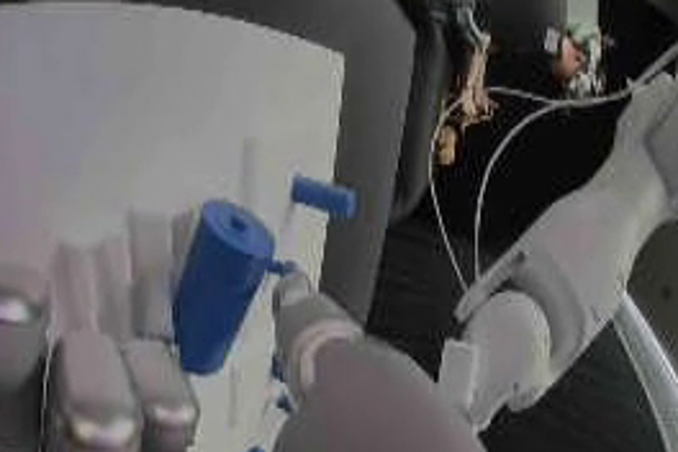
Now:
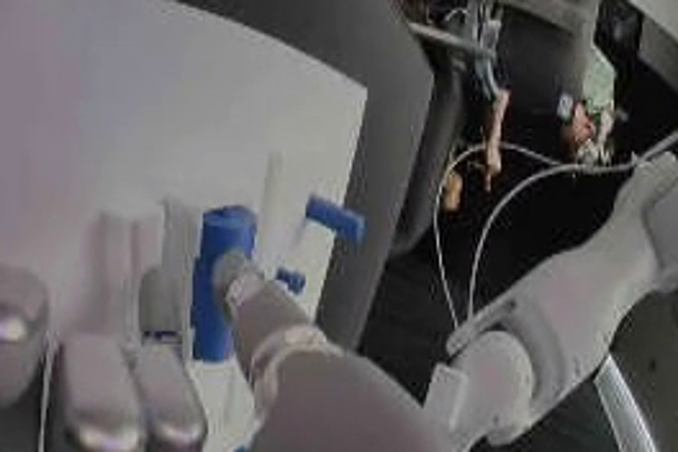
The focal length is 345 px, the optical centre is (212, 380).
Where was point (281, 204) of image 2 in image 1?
[263, 192]
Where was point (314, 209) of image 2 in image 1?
[300, 191]
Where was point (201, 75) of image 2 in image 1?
[156, 73]
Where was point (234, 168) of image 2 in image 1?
[207, 164]
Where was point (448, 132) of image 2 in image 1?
[435, 86]
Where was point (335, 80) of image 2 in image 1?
[312, 54]
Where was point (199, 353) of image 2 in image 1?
[187, 365]
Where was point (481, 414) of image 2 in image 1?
[499, 383]
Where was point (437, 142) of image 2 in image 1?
[426, 98]
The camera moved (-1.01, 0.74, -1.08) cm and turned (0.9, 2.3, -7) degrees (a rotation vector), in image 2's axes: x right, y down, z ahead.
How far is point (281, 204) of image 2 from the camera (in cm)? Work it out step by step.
In image 1: (263, 192)
Lens distortion: too large to triangulate
Depth by eye ≈ 21.0 cm
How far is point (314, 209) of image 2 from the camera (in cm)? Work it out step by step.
In image 1: (300, 191)
Lens distortion: too large to triangulate
Depth by eye ≈ 23.2 cm
